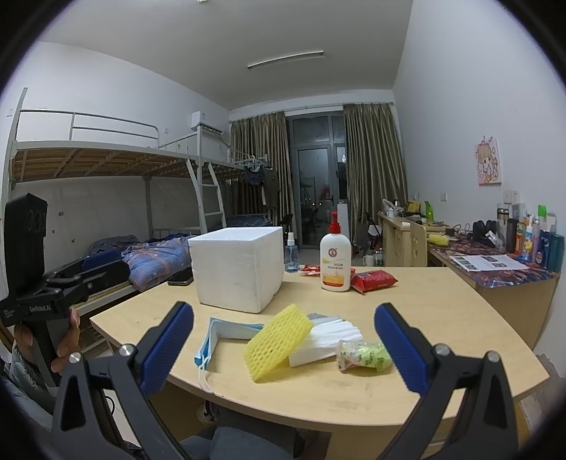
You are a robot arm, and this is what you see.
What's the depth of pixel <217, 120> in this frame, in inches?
145.7

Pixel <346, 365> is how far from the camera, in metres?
0.252

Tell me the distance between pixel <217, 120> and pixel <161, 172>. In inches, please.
80.2

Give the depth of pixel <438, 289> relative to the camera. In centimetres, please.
45.7

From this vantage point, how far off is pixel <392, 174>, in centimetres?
330.9

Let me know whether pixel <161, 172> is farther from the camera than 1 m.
yes

